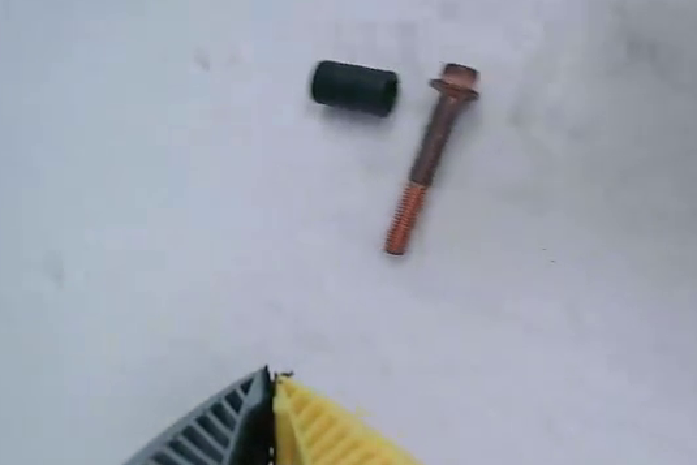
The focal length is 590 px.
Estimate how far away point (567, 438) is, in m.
0.21
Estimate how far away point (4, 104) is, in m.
0.37
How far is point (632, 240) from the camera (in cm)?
20.5
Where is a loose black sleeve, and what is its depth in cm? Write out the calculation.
Pixel: (353, 86)
Endpoints: (312, 81), (398, 96)
Apparent span = sqrt((398 - 312)^2 + (96 - 81)^2) = 87 px
True span ≈ 3.7 cm
Depth = focal length * true span / apparent span = 590 * 3.7 / 87 = 25.1 cm
